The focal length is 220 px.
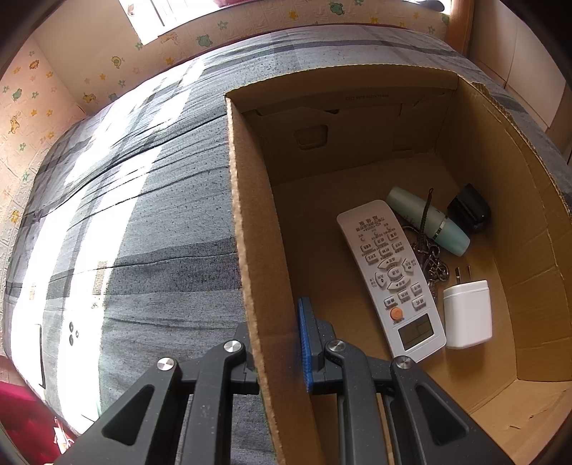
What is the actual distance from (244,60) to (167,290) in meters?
0.592

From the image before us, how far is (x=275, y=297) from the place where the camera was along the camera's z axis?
92mm

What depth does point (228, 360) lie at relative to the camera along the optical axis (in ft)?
0.235

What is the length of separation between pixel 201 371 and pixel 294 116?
17.8cm

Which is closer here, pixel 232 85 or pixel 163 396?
pixel 163 396

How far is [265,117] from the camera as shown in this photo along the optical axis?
151mm

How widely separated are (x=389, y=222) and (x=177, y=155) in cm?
31.8

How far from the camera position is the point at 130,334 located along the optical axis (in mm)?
192

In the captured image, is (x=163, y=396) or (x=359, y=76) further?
(x=359, y=76)

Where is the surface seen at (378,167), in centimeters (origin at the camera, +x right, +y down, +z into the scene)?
(10.1, -8.4, 20.7)

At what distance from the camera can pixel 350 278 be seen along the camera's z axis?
6.81 inches

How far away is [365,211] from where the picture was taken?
0.547 ft

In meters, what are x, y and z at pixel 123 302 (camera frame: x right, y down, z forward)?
(-0.192, 0.067, 0.211)

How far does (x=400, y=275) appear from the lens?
0.145 meters

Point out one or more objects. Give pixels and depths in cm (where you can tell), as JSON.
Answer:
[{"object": "key chain", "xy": [434, 261]}, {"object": "white plug adapter", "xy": [468, 315]}, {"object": "white remote", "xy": [391, 275], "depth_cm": 14.6}, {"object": "mint-green tube", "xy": [427, 220], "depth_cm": 15.5}, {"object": "cardboard box", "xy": [250, 222], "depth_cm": 9.2}]

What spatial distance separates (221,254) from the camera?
209 mm

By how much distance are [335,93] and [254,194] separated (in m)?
0.113

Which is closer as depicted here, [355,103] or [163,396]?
[163,396]
